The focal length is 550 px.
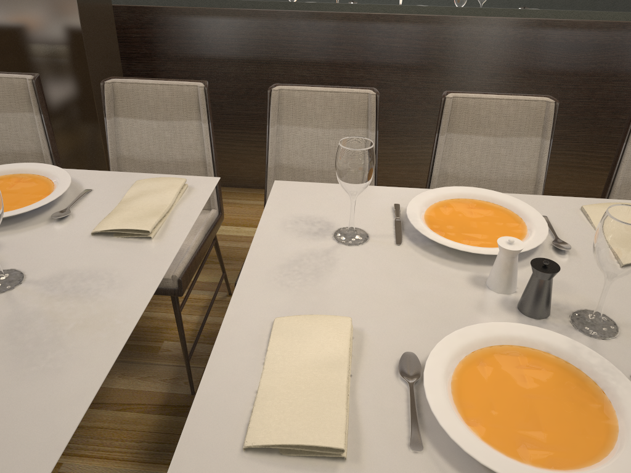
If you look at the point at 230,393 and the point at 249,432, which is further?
the point at 230,393

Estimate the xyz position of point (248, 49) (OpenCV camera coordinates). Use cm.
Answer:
(-34, -83, 277)

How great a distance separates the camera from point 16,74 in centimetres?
187

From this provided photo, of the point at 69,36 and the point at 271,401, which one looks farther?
the point at 69,36

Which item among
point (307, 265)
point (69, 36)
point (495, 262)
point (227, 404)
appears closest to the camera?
point (227, 404)

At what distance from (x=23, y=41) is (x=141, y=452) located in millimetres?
1703

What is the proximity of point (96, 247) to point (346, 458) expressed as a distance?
0.74m

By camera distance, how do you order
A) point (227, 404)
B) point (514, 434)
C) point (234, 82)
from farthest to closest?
point (234, 82), point (227, 404), point (514, 434)

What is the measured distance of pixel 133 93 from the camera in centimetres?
183

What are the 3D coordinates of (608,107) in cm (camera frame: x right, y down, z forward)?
(147, -53, 274)

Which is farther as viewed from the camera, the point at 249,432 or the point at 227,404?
the point at 227,404

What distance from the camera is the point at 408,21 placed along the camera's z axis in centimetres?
263

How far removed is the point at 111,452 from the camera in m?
1.61

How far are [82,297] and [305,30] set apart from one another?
2.01 m

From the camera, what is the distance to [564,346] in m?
0.90

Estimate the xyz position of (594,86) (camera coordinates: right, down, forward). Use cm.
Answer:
(138, -63, 270)

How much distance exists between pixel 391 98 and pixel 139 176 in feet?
5.43

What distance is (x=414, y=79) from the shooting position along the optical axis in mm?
2765

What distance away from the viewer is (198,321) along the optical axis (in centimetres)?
213

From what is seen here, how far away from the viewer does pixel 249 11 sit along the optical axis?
2679 mm

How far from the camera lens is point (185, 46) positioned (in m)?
2.79

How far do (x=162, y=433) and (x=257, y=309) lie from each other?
2.95ft

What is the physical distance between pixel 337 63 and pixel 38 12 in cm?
135
